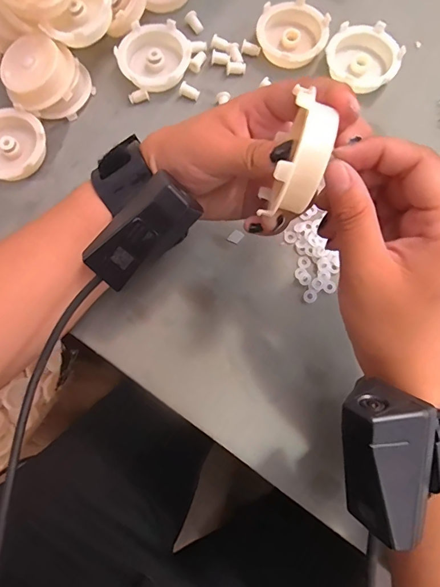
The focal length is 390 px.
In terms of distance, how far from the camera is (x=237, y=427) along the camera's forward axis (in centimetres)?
26.3

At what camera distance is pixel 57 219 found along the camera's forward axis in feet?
0.804

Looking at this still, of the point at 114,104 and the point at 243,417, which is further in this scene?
the point at 114,104

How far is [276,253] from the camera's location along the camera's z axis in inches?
11.47

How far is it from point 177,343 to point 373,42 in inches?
11.33

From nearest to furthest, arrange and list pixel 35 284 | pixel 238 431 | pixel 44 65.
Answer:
pixel 35 284, pixel 238 431, pixel 44 65

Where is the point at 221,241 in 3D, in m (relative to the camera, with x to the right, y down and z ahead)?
(0.001, -0.039, 0.291)

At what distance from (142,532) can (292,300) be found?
27.4cm

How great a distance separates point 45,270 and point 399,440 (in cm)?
21.0

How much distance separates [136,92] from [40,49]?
0.242 ft

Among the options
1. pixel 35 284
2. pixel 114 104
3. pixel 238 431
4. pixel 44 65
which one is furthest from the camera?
pixel 114 104

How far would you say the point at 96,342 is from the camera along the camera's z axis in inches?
10.83

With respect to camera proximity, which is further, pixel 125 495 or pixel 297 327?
pixel 125 495

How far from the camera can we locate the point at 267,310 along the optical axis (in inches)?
10.97

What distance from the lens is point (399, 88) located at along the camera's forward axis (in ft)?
1.060

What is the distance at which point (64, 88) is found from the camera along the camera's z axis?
0.298 metres

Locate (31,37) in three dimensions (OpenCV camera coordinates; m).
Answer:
(-0.142, -0.193, 0.293)

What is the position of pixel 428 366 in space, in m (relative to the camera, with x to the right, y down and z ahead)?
(0.100, 0.035, 0.187)

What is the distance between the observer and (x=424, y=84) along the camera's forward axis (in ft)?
1.060

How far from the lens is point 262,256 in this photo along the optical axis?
0.291 metres

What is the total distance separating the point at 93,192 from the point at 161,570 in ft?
1.085

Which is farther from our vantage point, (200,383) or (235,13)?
(235,13)

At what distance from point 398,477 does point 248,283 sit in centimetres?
15.7
